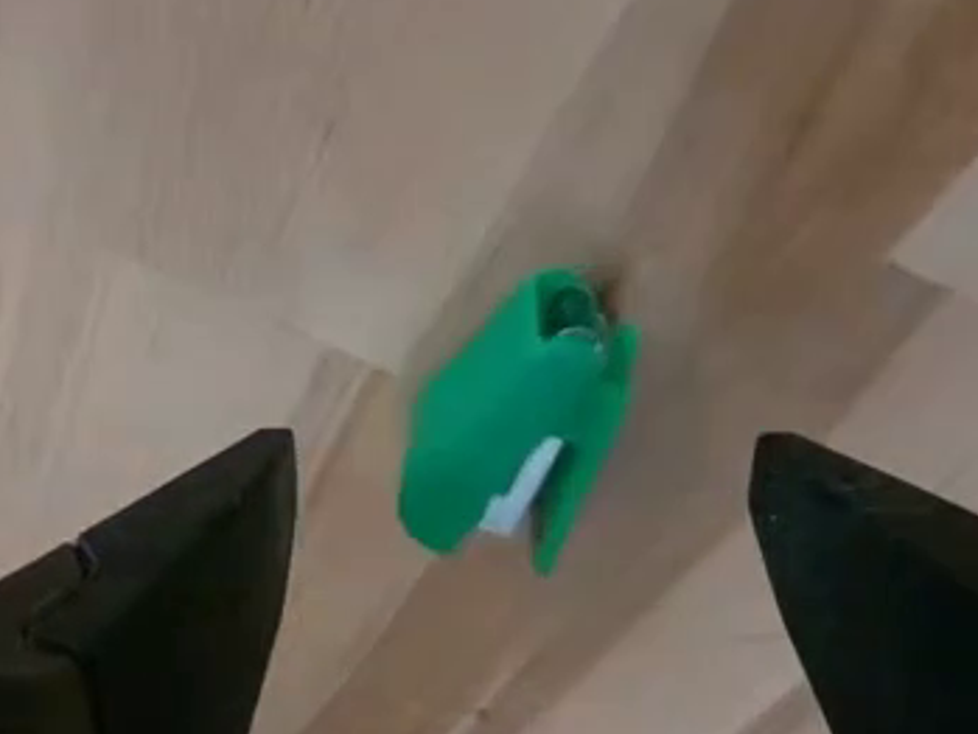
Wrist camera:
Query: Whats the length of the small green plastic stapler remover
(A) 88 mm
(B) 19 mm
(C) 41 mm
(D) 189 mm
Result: C
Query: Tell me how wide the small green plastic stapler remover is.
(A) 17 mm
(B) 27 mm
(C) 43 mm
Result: B
